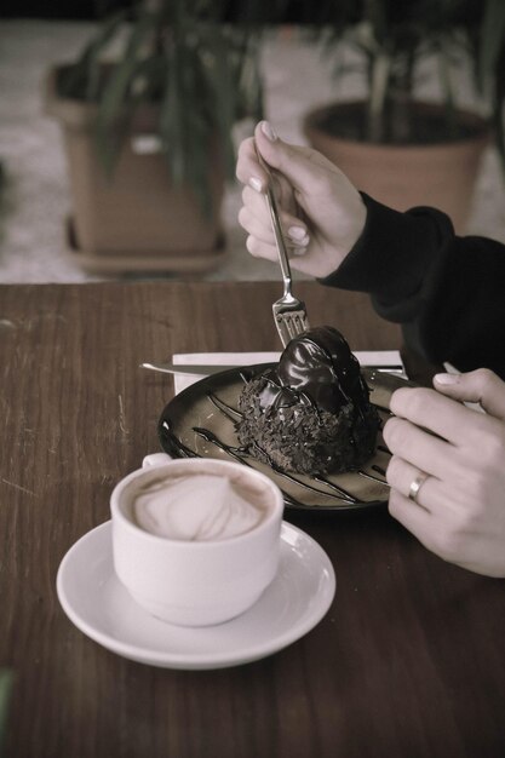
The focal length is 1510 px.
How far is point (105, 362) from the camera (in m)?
1.187
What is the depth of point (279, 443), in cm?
102.8
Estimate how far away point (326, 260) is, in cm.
131.9
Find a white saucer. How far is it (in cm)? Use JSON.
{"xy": [195, 644], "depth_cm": 86.5}
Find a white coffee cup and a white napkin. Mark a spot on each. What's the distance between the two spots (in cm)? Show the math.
White coffee cup: pixel (195, 561), depth ≈ 83.9 cm
White napkin: pixel (269, 357), depth ≈ 119.5 cm
Offset in the image plane ≈ 12.7 cm
Depth offset = 119.5 - 83.9 = 35.6 cm
Distance = sqrt(offset in the image plane^2 + depth offset^2) = sqrt(12.7^2 + 35.6^2) = 37.8 cm
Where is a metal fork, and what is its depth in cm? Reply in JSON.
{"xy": [288, 303], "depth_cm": 121.2}
